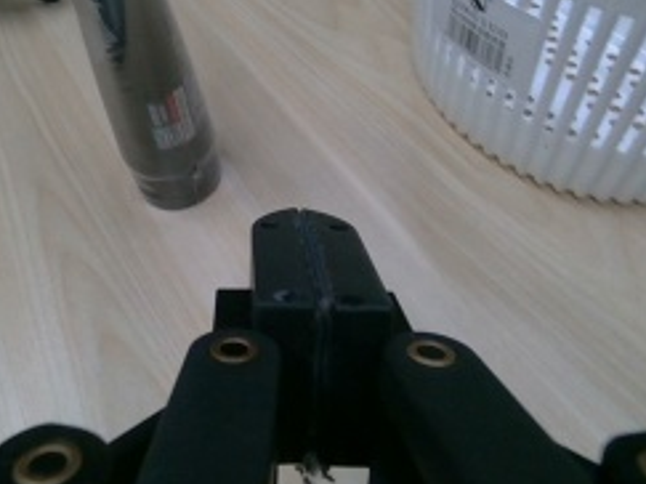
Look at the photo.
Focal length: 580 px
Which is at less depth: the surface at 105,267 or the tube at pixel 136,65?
Of the surface at 105,267 and the tube at pixel 136,65, the shallower in depth is the tube at pixel 136,65.
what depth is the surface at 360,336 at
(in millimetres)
From the viewpoint of this photo, the surface at 360,336 is 79 millimetres away.
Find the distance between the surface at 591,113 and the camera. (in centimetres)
The surface at 591,113 appears at a camera distance of 19.5 centimetres.
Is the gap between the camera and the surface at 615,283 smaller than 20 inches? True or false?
true
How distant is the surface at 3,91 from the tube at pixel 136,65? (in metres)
The distance from the tube at pixel 136,65 to the surface at 3,91 is 0.145 metres.
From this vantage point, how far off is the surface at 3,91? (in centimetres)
The surface at 3,91 appears at a camera distance of 27.9 centimetres.
